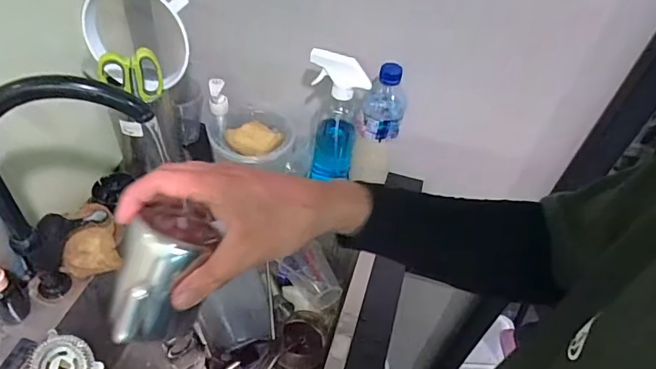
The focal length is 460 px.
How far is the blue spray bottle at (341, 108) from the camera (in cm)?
73.8
